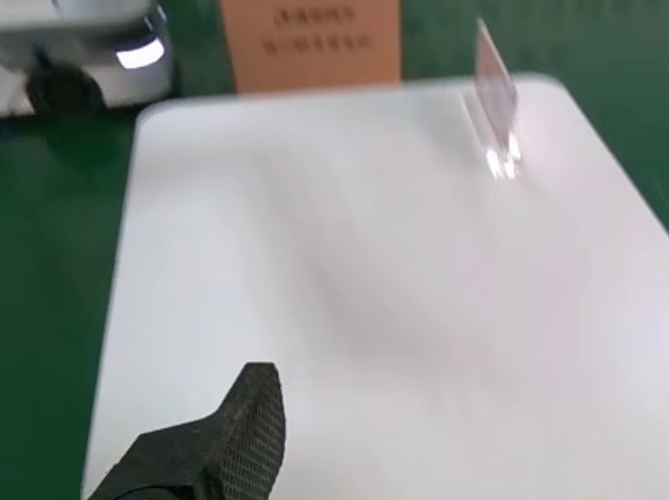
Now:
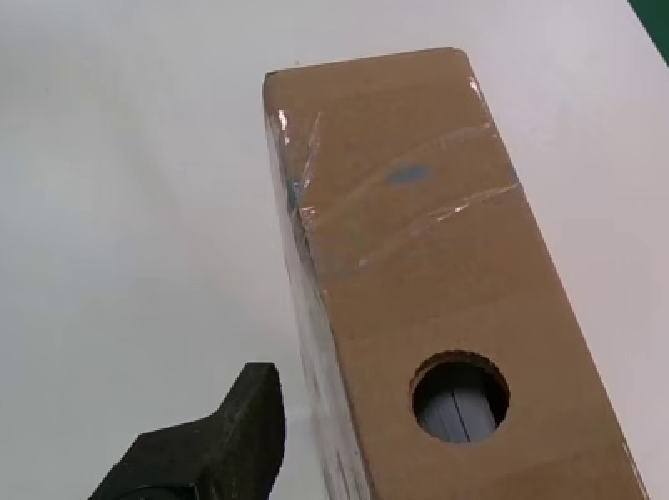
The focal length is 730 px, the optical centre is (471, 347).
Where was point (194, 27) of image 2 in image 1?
[436, 479]
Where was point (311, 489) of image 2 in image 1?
out of view
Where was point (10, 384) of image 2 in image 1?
out of view
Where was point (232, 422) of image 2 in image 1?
on the gripper
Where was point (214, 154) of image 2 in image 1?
out of view
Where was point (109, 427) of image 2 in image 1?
out of view
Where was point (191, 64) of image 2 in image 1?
out of view
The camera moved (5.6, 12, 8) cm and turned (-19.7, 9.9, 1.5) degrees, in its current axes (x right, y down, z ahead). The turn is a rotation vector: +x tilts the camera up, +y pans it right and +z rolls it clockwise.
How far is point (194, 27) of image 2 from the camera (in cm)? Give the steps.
Same point in image 1: (436, 479)
Lens distortion: small
Without the rotation = (436, 479) rotated by (19.7, -9.9, -1.5) degrees = (306, 228)
Parallax in y = 228 - 27 = 201 px
Pixels from centre = 228 - 347 = -119 px
Depth = (focal length * move down - pixels from centre * move ahead) / parallax = (730 * 12 - (-119) * 8) / 201 = (8760 - (-952)) / 201 = 9712 / 201 = 48.3 cm
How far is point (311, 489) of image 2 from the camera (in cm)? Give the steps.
Same point in image 1: out of view, so can't triangulate
Estimated depth ~ 36.3 cm
